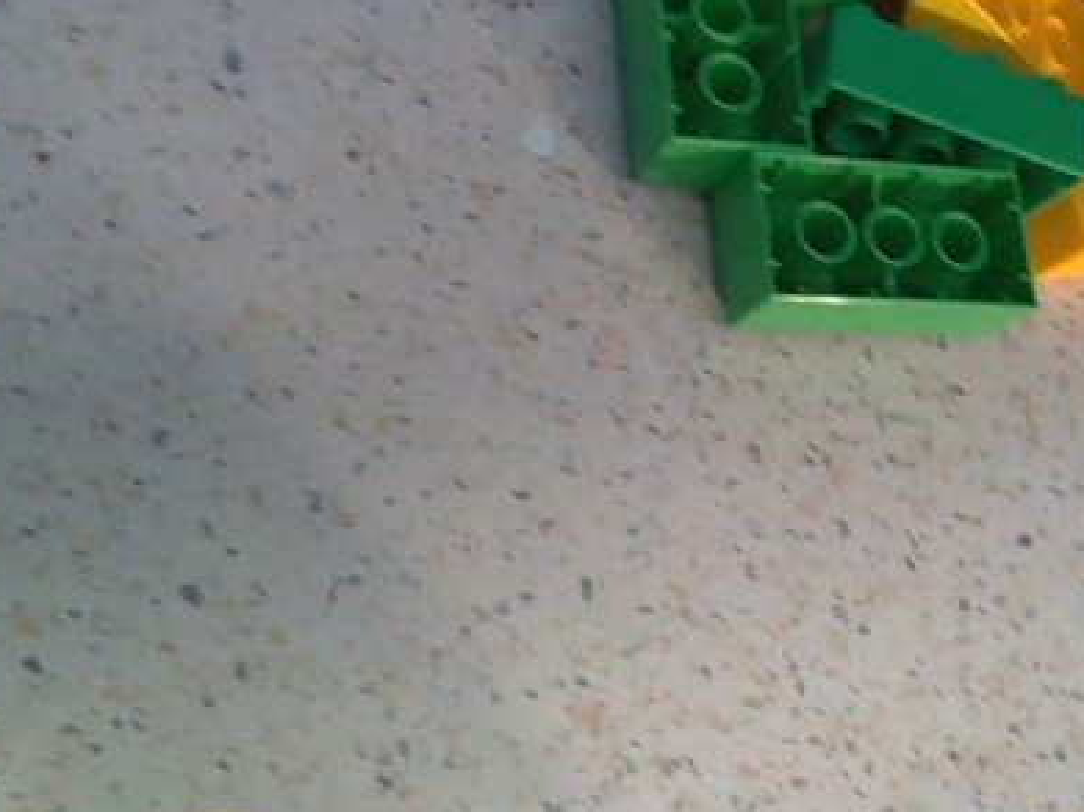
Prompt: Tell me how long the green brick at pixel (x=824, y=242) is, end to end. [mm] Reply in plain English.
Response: Around 68 mm, longest side.

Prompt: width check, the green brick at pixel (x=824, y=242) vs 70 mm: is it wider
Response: No.

